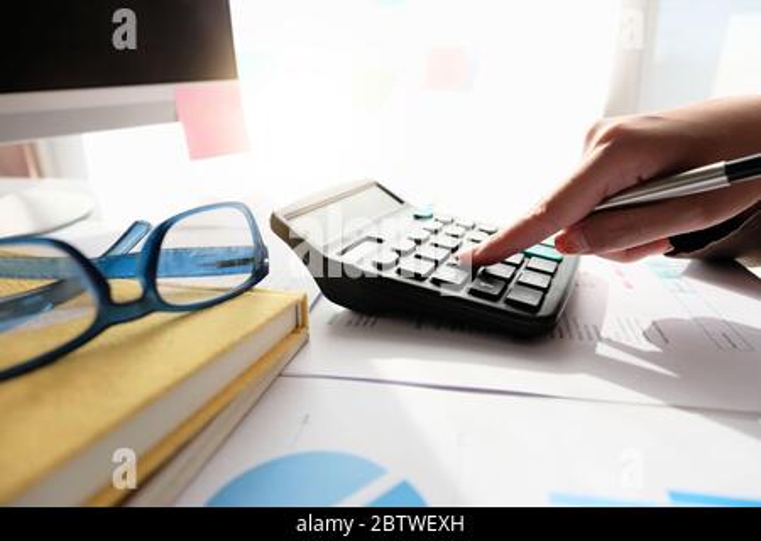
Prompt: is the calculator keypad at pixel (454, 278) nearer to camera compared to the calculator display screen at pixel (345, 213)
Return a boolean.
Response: True

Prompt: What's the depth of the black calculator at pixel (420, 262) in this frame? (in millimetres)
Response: 406 mm.

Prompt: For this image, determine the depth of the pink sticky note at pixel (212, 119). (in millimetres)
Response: 636 mm.

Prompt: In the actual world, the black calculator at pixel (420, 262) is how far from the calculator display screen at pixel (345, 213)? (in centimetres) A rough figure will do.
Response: 8 cm.

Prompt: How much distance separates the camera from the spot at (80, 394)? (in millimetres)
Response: 265 mm.

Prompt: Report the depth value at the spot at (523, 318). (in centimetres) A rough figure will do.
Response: 37 cm.

